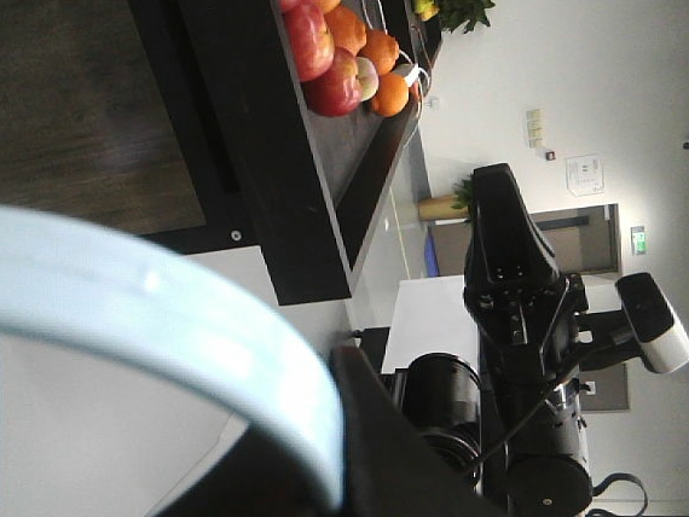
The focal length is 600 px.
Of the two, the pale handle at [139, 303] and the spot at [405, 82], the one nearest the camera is the pale handle at [139, 303].
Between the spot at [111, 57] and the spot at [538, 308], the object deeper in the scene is the spot at [111, 57].
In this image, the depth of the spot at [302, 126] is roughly 25 in.
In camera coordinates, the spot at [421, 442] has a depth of 3 in.
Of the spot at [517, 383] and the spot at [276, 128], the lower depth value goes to the spot at [517, 383].
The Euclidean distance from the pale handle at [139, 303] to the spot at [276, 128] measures 24 in.
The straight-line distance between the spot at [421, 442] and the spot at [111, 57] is 29 in.
